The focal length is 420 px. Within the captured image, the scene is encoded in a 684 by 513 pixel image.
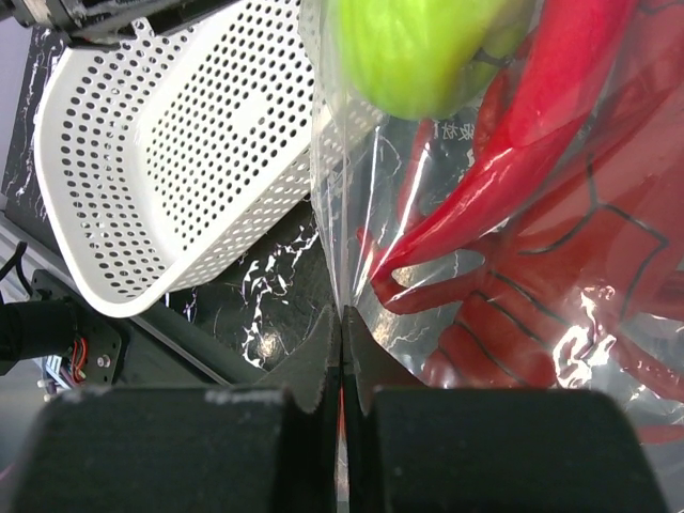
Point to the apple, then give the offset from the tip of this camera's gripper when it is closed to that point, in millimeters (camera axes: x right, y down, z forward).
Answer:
[417,48], offset (26, -93, -5)

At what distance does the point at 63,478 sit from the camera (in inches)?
1.17

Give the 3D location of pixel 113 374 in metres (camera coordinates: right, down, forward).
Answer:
(-0.248, 0.121, 0.442)

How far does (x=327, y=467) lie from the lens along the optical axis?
2.38 inches

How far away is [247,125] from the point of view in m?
0.363

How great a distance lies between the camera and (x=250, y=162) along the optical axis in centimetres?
36.1

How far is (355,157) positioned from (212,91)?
272mm

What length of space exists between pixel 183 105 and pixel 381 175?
0.312 m

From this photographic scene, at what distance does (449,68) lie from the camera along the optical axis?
0.482 ft

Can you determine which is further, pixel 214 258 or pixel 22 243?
pixel 22 243

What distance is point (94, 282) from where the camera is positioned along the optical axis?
1.109 feet

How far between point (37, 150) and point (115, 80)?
95 millimetres

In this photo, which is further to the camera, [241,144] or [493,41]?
[241,144]

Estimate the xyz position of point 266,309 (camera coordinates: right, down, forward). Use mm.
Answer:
(-68, 41, 356)

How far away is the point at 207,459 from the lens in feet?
0.100

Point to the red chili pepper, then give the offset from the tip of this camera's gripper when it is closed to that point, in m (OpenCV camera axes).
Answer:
[513, 139], offset (0.057, -0.059, -0.012)

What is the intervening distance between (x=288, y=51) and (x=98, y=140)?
0.214 metres

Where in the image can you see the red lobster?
[566,310]

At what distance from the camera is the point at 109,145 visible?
1.376 ft

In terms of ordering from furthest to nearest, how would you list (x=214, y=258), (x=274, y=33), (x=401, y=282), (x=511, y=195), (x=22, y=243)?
(x=22, y=243)
(x=274, y=33)
(x=214, y=258)
(x=401, y=282)
(x=511, y=195)
